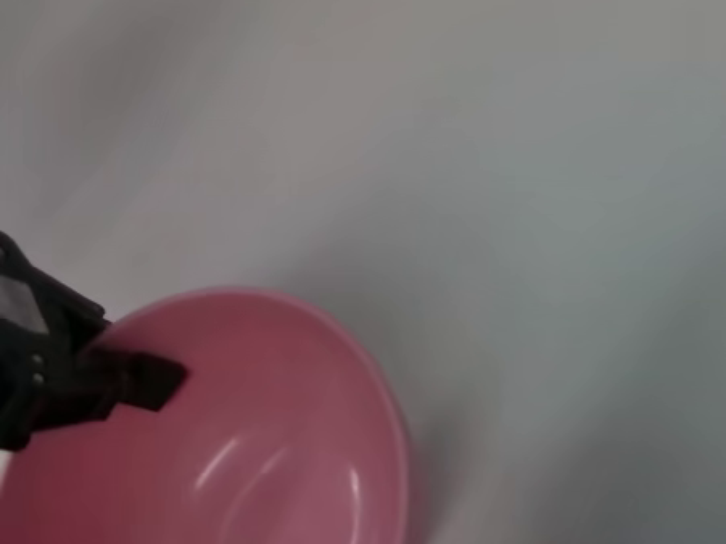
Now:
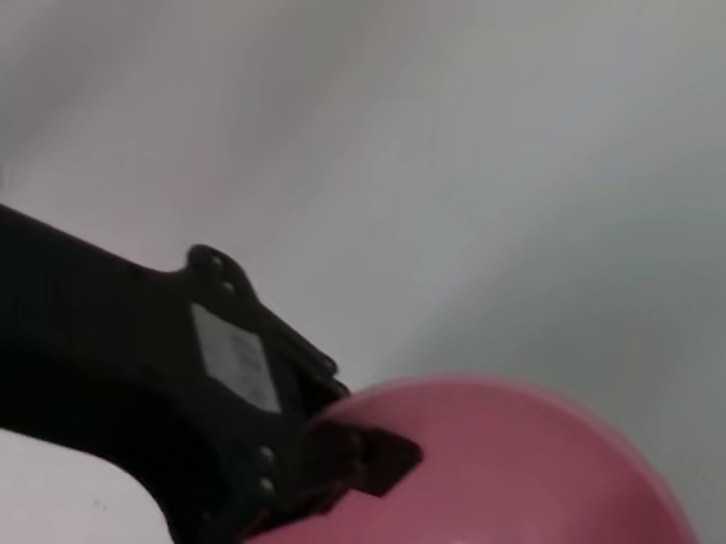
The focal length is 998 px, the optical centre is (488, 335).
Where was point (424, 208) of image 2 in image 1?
[326, 197]
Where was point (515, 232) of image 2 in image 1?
[416, 217]
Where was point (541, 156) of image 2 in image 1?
[439, 142]
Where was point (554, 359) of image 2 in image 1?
[456, 339]
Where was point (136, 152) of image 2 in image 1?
[40, 155]
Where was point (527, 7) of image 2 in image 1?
out of view
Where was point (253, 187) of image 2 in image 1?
[157, 185]
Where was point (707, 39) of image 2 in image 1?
[594, 20]
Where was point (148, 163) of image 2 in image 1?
[53, 166]
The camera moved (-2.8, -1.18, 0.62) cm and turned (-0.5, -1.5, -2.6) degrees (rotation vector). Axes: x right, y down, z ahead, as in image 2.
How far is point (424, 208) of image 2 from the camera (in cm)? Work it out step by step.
Same point in image 1: (326, 197)
Lens distortion: small
Without the rotation = (326, 197) rotated by (0.5, 1.5, 2.6) degrees = (359, 182)
Disparity in x = 359 - 424 = -65 px
Pixels from centre = 359 - 488 = -129 px
Depth = (focal length * move right - pixels from centre * move ahead) / disparity = (998 * (-2.8) - (-129) * 0.62) / (-65) = (-2794.4 - (-79.98)) / (-65) = -2714.42 / (-65) = 41.8 cm
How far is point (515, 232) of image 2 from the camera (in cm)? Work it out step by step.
Same point in image 1: (416, 217)
Lens distortion: small
Without the rotation = (416, 217) rotated by (0.5, 1.5, 2.6) degrees = (448, 206)
Disparity in x = 448 - 515 = -67 px
Pixels from centre = 448 - 488 = -40 px
Depth = (focal length * move right - pixels from centre * move ahead) / disparity = (998 * (-2.8) - (-40) * 0.62) / (-67) = (-2794.4 - (-24.8)) / (-67) = -2769.6 / (-67) = 41.3 cm
